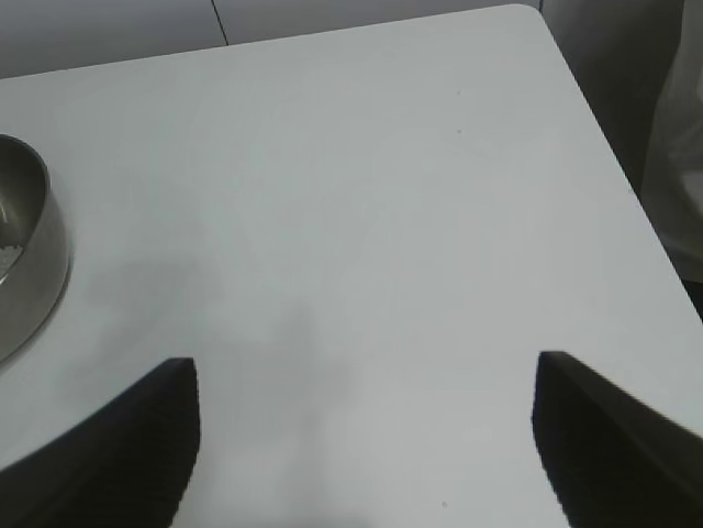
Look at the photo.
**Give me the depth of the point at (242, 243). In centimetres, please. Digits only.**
41.4

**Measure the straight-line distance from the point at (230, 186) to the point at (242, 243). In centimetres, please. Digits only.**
6.5

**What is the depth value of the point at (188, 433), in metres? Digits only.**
0.114

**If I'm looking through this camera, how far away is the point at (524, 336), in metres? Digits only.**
0.345

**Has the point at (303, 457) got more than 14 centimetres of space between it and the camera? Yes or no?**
yes

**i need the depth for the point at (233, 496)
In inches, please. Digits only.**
11.7

